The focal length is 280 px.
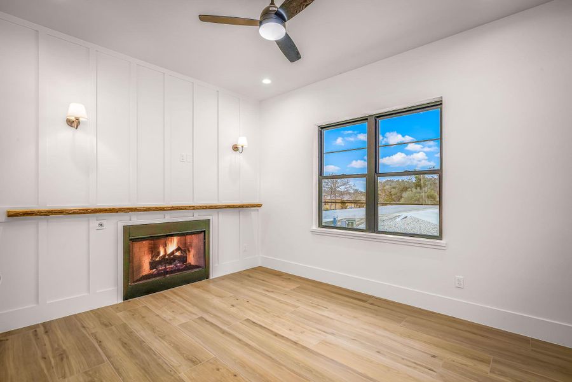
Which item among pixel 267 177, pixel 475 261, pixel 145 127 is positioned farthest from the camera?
pixel 267 177

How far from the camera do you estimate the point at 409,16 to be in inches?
102

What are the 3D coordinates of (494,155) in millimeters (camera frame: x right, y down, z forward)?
(1991, -337, 2668)

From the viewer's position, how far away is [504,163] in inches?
103

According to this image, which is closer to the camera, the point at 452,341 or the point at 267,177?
the point at 452,341

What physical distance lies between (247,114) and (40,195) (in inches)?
117

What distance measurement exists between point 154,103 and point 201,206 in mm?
1462

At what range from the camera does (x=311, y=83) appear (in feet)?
13.6

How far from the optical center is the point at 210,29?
9.09 ft

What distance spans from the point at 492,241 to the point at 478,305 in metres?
0.63

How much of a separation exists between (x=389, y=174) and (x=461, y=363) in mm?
1999

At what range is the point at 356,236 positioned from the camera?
362cm

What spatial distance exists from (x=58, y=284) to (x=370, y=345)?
10.1 ft

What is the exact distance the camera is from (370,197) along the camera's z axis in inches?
141

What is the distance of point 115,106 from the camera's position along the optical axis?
3238 mm

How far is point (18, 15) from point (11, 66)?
47cm

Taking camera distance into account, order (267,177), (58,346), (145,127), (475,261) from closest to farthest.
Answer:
(58,346)
(475,261)
(145,127)
(267,177)

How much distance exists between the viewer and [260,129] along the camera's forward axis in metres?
4.90

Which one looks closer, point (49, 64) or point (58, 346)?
point (58, 346)

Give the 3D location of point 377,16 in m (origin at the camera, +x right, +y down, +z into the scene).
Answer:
(0.84, -1.61, 2.58)

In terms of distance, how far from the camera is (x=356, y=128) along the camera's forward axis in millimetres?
3805

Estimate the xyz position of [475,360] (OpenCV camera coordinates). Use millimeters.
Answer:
(1438, 1288, 2121)

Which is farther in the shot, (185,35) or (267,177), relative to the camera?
(267,177)
